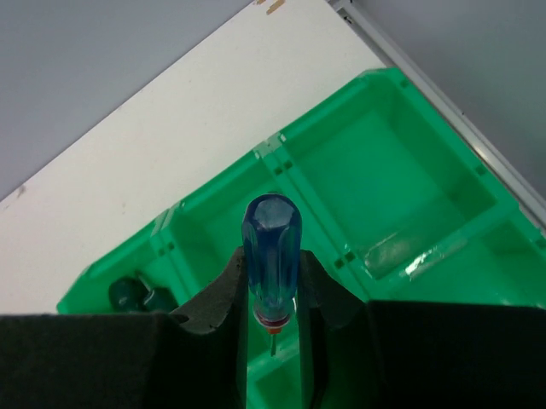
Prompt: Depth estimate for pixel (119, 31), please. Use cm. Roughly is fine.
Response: ~34 cm

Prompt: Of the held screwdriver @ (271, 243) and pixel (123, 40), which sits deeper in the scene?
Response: pixel (123, 40)

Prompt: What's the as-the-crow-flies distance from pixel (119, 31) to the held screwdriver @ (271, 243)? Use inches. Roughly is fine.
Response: ~13 in

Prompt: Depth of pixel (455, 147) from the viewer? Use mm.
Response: ~246 mm

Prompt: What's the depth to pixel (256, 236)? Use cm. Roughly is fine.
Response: ~12 cm

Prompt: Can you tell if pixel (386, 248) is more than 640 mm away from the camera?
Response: no

